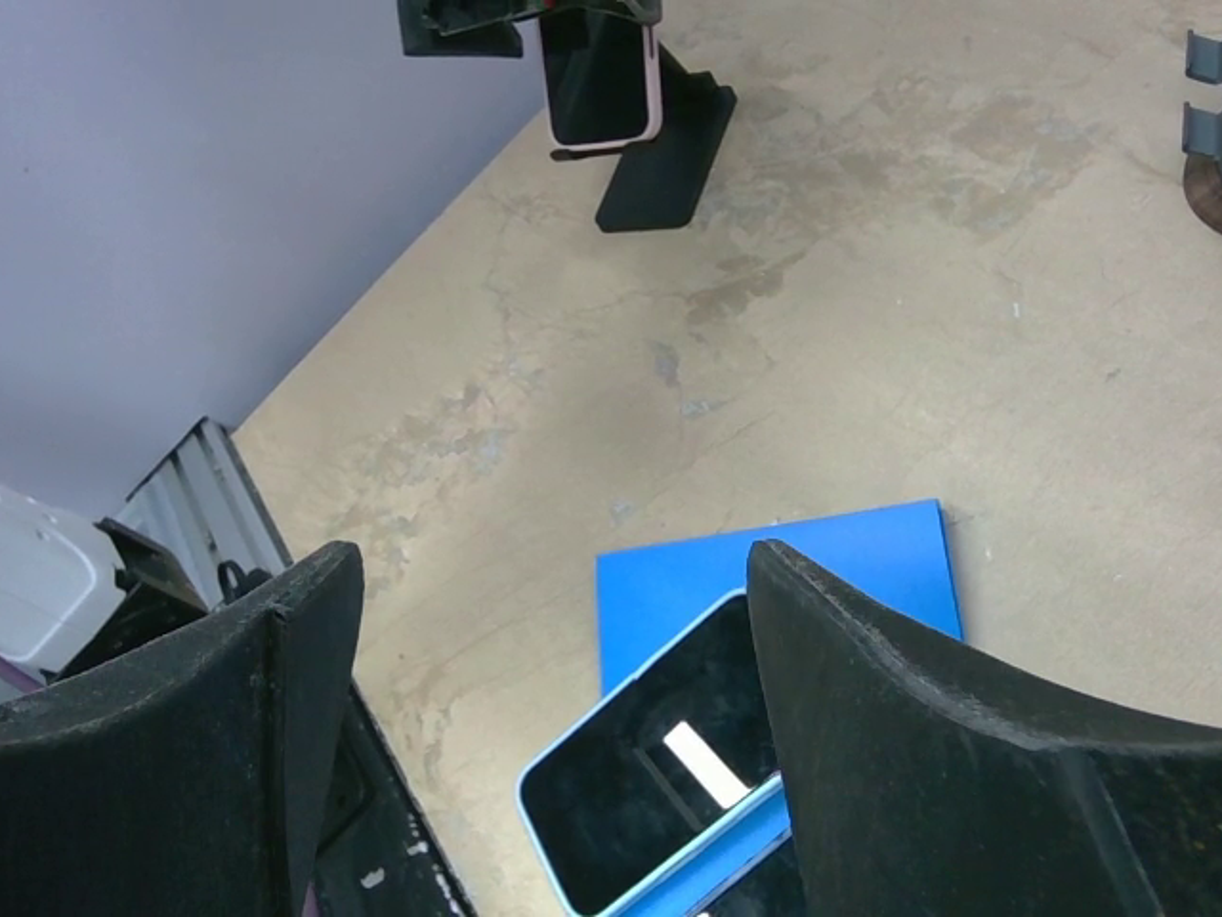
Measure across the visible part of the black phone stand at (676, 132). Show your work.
Actual size ≈ 11.6 cm
Edge pixels: (597, 211), (723, 86)
Apparent size = √((723 - 597)² + (211 - 86)²) = 177 px
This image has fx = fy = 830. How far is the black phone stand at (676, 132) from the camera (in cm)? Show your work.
Depth = focal length · actual size / apparent size = 830 · 11.6 / 177 = 54.4 cm
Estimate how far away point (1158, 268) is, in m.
0.359
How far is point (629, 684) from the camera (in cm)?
37.3
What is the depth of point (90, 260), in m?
0.583
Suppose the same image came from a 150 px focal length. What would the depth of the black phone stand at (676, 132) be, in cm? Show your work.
Depth = focal length · actual size / apparent size = 150 · 11.6 / 177 = 9.8 cm
